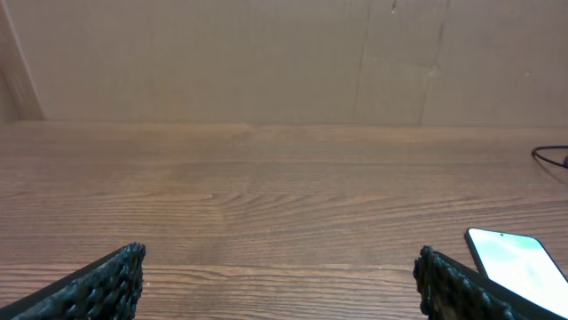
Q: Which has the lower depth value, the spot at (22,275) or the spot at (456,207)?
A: The spot at (22,275).
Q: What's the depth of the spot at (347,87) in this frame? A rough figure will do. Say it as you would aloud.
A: Twenty-three inches.
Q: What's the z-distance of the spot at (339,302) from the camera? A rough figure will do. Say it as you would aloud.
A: Ten inches.
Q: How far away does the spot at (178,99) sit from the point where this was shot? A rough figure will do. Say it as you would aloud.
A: Twenty-three inches.
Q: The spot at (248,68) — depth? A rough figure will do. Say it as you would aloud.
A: Twenty-two inches.
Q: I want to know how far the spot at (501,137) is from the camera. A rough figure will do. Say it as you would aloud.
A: Twenty-three inches.
